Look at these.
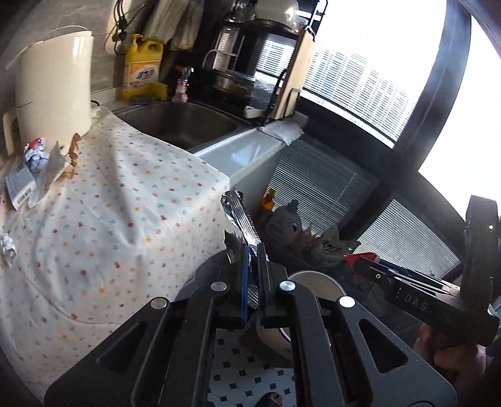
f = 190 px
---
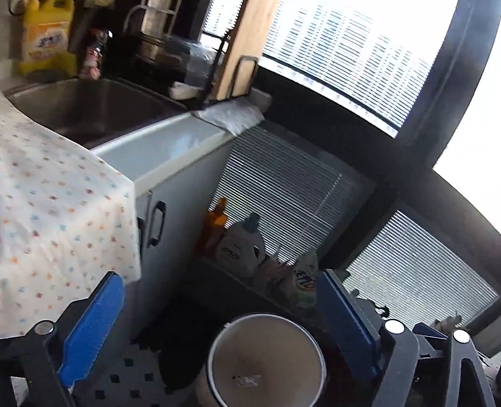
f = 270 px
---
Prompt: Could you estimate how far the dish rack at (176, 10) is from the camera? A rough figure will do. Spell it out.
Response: Sixty-four centimetres.

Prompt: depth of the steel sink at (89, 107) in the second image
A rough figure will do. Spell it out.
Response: Fifty-seven centimetres.

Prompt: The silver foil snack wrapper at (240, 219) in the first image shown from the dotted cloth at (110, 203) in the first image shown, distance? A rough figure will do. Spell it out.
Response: Twenty centimetres.

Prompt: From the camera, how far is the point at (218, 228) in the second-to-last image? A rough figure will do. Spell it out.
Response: Thirty-seven centimetres.

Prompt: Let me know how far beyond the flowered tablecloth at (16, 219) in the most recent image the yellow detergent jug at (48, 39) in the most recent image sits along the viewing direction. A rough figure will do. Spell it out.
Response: Twenty-four centimetres.

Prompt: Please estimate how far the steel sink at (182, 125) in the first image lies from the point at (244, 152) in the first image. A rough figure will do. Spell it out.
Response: Thirty-five centimetres.

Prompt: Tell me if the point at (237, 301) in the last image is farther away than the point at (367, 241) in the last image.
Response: Yes.

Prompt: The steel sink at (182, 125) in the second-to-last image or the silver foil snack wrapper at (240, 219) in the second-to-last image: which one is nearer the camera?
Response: The silver foil snack wrapper.

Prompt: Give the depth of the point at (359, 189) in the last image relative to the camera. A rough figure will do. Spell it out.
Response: Seventy-seven centimetres.

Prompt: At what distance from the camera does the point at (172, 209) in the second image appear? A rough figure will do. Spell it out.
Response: Fifty-three centimetres.

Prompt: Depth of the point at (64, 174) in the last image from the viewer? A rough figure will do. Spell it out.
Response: Twenty-seven centimetres.

